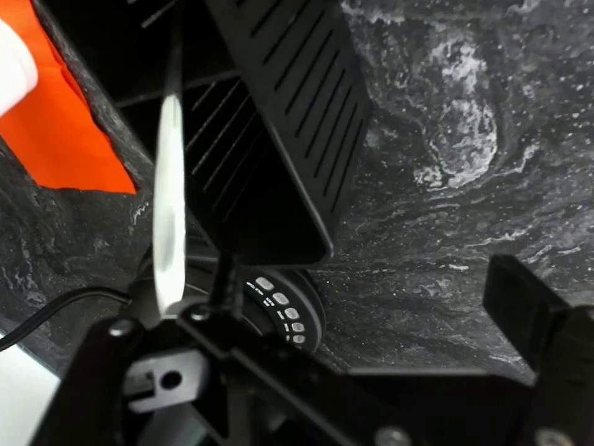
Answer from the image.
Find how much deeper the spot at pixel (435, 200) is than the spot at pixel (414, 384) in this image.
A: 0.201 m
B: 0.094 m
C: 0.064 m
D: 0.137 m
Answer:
A
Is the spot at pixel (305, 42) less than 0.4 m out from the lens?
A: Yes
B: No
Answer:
A
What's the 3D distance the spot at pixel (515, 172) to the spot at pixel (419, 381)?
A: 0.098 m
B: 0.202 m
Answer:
B
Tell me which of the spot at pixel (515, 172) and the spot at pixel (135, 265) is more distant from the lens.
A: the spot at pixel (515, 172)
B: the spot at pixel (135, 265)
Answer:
B
